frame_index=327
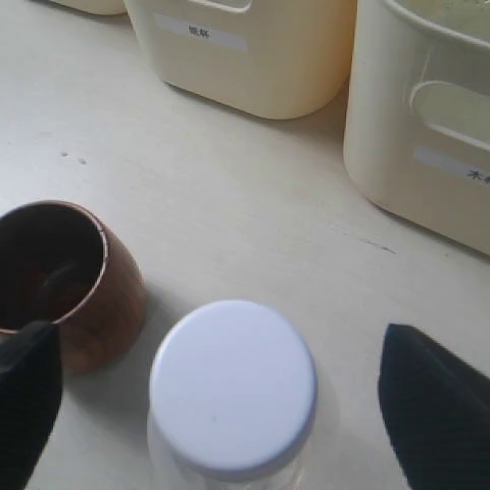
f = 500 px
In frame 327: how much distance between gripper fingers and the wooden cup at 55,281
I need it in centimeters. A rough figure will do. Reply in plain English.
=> The straight-line distance between the gripper tips and the wooden cup at 55,281 is 18 cm.
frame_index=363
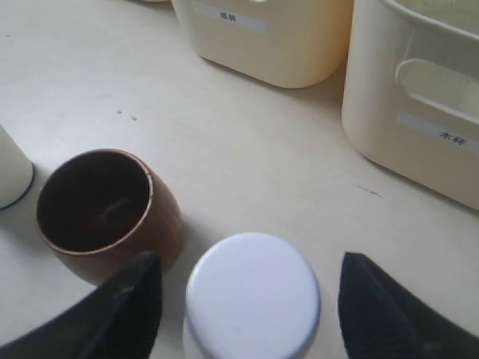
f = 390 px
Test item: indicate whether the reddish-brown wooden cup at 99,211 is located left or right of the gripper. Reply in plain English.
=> Aligning the TCP with the reddish-brown wooden cup at 99,211 requires a shift to the left.
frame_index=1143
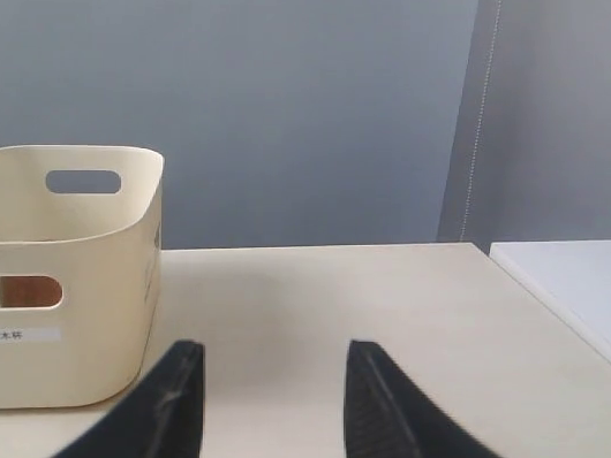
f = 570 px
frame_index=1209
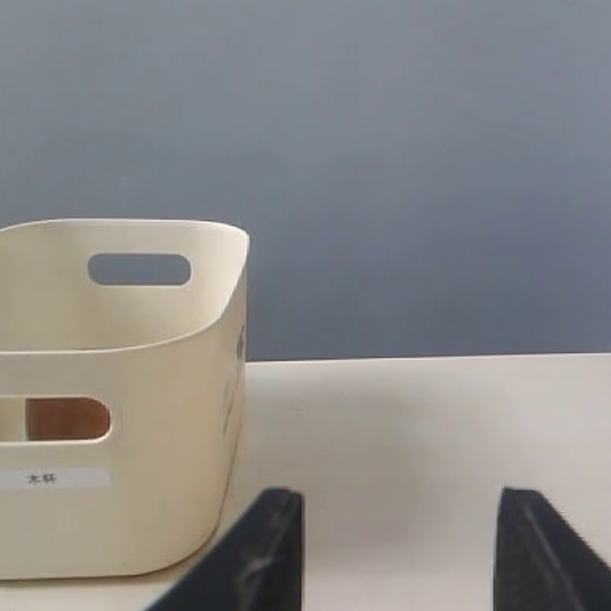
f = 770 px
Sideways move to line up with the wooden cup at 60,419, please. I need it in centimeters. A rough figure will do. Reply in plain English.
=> I need to move sideways to line up with the wooden cup at 60,419, and the move is 22 cm left.
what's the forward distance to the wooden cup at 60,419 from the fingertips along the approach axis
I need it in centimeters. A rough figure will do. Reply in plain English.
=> Measured along the approach axis, the fingertips are short of the wooden cup at 60,419 by 35 cm.
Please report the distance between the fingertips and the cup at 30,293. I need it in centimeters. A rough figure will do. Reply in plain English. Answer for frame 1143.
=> Distance from the fingertips to the cup at 30,293: 43 cm.
